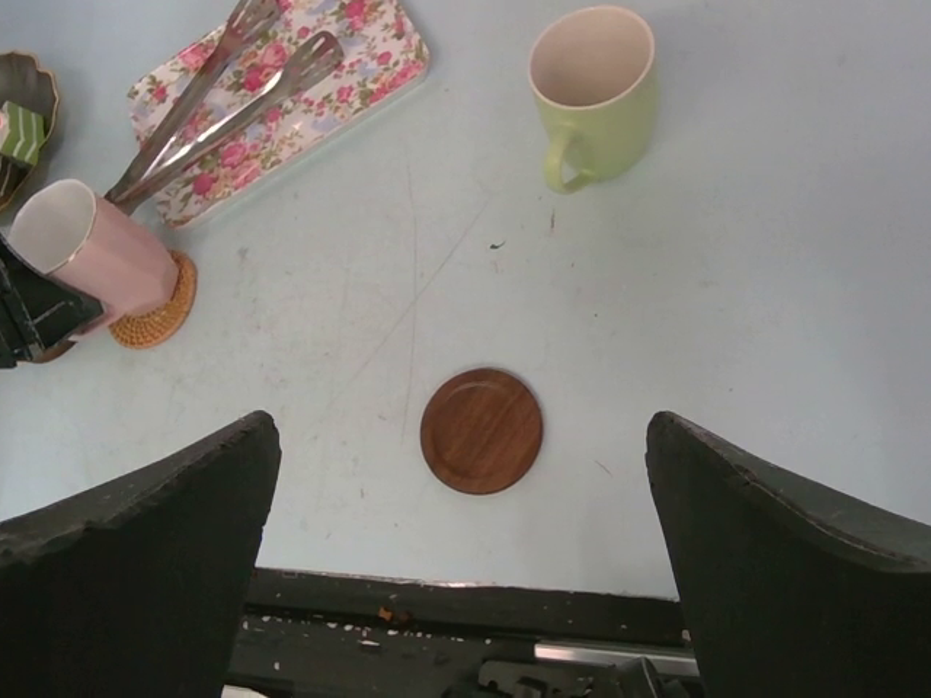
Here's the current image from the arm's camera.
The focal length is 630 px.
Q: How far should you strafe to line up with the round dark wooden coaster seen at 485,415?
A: Close to 1.7 cm to the right.
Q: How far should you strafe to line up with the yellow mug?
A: Close to 9.0 cm to the right.
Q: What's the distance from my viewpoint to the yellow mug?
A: Roughly 42.9 cm from the viewpoint.
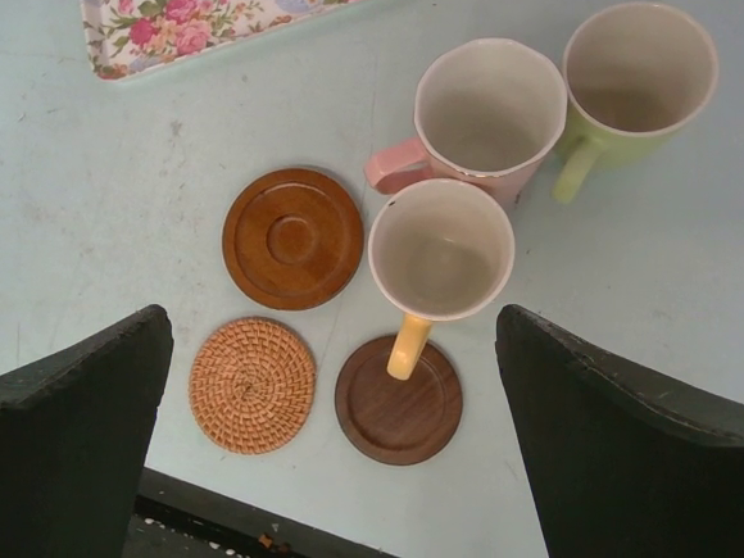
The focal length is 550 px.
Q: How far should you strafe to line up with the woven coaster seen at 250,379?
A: Close to 6.1 cm to the left.
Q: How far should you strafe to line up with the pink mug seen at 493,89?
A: Close to 9.8 cm to the right.
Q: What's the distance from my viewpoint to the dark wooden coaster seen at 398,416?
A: Roughly 38.8 cm from the viewpoint.
